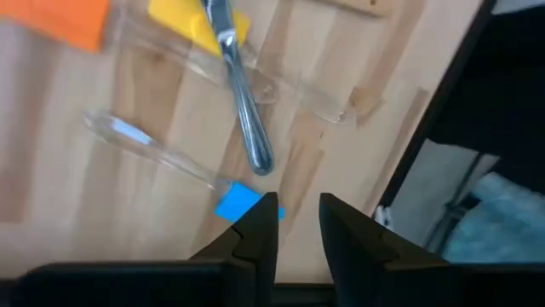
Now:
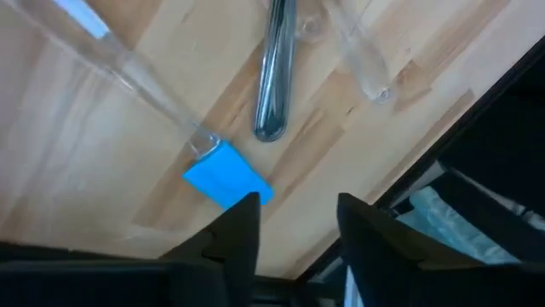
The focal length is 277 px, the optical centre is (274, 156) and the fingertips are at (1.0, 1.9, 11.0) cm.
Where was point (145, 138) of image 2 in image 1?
[185, 194]
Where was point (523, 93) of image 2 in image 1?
[473, 76]
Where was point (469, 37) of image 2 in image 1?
[398, 51]
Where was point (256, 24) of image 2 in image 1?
[231, 105]
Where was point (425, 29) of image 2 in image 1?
[354, 64]
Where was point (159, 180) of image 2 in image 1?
[200, 219]
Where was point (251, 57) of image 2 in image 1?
[235, 125]
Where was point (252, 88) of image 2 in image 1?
[242, 143]
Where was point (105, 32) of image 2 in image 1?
[149, 140]
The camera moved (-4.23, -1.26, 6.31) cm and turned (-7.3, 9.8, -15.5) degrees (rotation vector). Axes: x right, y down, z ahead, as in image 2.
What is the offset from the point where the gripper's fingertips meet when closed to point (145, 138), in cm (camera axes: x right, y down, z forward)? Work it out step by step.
Match in image 1: (185, 194)
Lens distortion: small
Corrected for the turn = (185, 194) rotated by (7.3, -9.8, 15.5) degrees = (127, 127)
Shift in x = 127 - 145 = -18 px
Pixels from centre = 127 - 274 = -147 px
Depth = (focal length × move right - pixels from centre × move ahead) / shift = (277 × (-4.23) - (-147) × 6.31) / (-18) = (-1171.71 - (-927.57)) / (-18) = -244.14 / (-18) = 13.6 cm
Right of the camera = (x - centre x) × depth / focal length = (145 - 274) × 13.6 / 277 = -6.3 cm
Down from the camera = (y - centre y) × depth / focal length = (138 - 156) × 13.6 / 277 = -0.9 cm
Offset = (right, down, depth) - fingertips = (-6.3, -0.9, 13.6) - (1.0, 1.9, 11.0) = (-7.3, -2.8, 2.6) cm
Between the fingers? no
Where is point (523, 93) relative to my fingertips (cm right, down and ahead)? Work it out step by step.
Match in image 1: (473, 76)
Lens distortion: small
Corrected for the turn = (473, 76) rotated by (7.3, -9.8, 15.5) degrees = (431, 94)
Shift in x = 431 - 523 = -92 px
Pixels from centre = 431 - 274 = 157 px
Depth = (focal length × move right - pixels from centre × move ahead) / shift = (277 × (-4.23) - 157 × 6.31) / (-92) = (-1171.71 - 990.67) / (-92) = -2162.38 / (-92) = 23.5 cm
Right of the camera ≈ 21.4 cm
Down from the camera ≈ -5.4 cm
Offset = (right, down, depth) - fingertips = (21.4, -5.4, 23.5) - (1.0, 1.9, 11.0) = (20.4, -7.3, 12.5) cm
Between the fingers? no
